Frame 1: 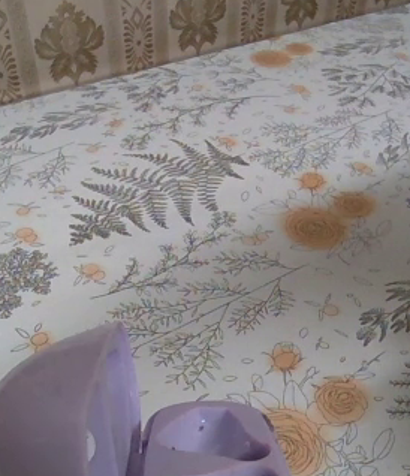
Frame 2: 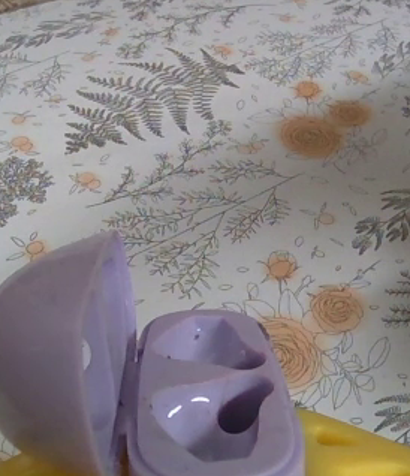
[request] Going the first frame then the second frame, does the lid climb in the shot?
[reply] yes
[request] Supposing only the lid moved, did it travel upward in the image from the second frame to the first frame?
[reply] no
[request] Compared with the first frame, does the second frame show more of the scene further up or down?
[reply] down
